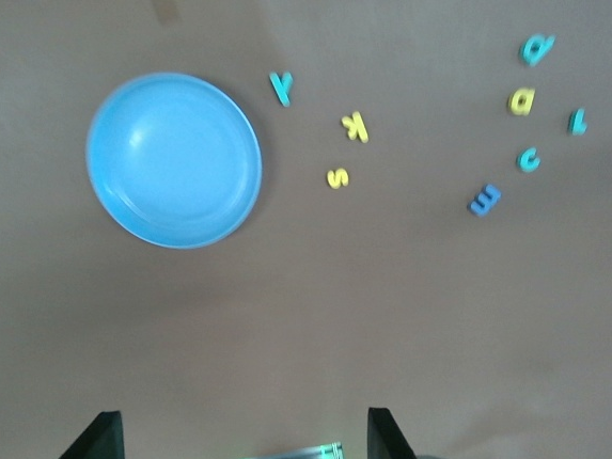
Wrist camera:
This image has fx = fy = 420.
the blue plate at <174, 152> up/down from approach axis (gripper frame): up by 16.2 centimetres
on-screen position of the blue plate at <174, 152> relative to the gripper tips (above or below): above
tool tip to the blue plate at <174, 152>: 39.1 centimetres
